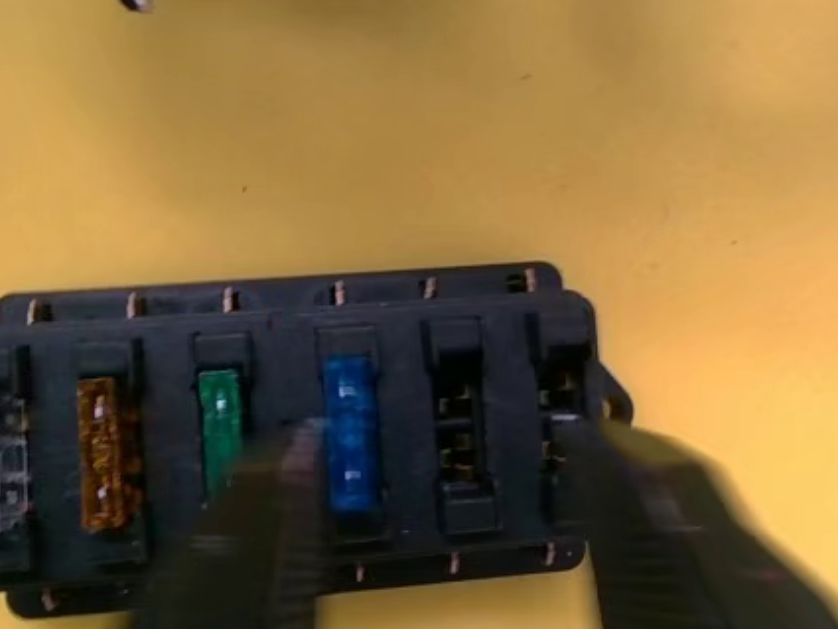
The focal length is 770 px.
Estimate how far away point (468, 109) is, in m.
0.140
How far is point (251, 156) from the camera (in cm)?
13.7
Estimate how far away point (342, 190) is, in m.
0.138
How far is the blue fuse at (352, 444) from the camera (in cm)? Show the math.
True size ≈ 2.2 cm
Edge pixels: (348, 358), (356, 511)
Apparent size = √((356 − 348)² + (511 − 358)²) = 153 px
Distance from the camera = focal length × true size / apparent size = 770 × 2.2 / 153 = 11.1 cm
